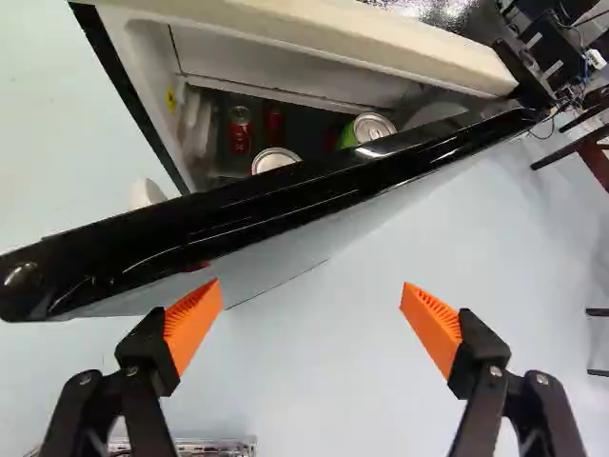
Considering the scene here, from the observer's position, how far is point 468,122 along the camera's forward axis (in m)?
0.238

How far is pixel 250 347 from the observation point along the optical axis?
799mm

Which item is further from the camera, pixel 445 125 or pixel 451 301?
pixel 451 301

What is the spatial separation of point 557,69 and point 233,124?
1.493 meters

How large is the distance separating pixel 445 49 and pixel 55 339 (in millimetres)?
1129

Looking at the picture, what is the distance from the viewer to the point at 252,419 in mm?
737

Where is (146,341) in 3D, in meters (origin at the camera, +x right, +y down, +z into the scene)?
(-0.086, 0.053, 0.115)

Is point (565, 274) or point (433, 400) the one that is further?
point (565, 274)

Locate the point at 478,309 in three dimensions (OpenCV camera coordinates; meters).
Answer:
(0.810, 0.355, 1.115)

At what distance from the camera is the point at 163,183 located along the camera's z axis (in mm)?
892

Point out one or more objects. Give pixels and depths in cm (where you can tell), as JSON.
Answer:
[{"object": "red can", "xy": [241, 133], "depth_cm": 50.8}, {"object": "green can", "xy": [369, 129]}]

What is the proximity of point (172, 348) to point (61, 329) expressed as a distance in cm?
92.1

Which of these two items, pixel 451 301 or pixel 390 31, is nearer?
pixel 390 31

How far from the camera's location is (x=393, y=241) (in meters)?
1.103

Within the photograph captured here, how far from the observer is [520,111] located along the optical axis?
0.836ft

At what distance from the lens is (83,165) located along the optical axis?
2.736 feet

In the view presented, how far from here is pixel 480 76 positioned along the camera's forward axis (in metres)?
0.238

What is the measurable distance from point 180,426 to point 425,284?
1.075 metres
